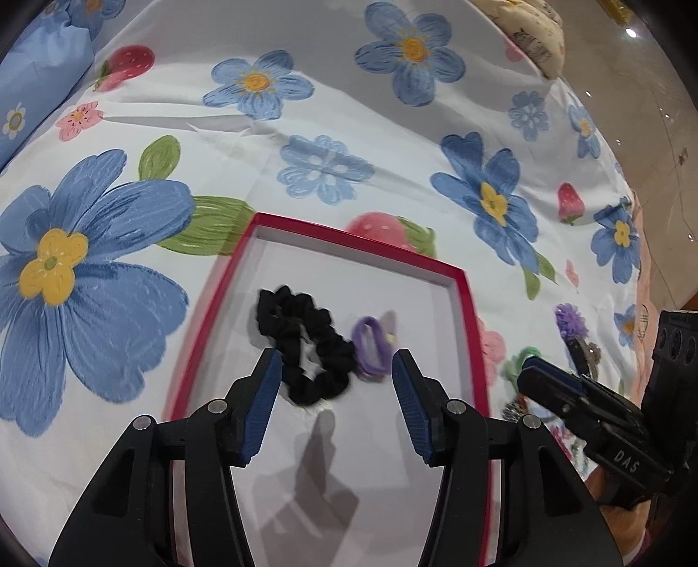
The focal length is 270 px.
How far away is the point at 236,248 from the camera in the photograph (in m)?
0.194

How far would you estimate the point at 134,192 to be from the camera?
0.620ft

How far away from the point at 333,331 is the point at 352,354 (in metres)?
0.021

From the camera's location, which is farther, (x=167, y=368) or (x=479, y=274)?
(x=479, y=274)

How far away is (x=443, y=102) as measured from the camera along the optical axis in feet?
1.054

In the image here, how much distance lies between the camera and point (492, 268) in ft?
1.007

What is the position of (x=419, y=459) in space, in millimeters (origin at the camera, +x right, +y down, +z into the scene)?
(60, 126, 161)

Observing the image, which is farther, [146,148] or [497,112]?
[497,112]

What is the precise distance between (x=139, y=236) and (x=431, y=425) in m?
0.232

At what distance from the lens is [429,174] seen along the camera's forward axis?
35.6 centimetres

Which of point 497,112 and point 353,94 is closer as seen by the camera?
point 353,94

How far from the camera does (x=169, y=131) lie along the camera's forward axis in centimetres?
23.3

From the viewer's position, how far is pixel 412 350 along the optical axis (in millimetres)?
215

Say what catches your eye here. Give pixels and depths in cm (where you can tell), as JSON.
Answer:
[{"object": "purple hair tie", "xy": [371, 345]}, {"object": "red-rimmed tray", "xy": [466, 305], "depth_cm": 23.5}, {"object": "black scrunchie", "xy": [306, 345], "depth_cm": 18.5}]

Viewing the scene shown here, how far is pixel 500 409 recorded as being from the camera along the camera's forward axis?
0.206 metres

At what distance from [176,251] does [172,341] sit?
0.073 meters

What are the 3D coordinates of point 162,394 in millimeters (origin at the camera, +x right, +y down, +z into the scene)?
(-110, 68, 134)

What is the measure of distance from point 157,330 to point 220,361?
0.164 ft
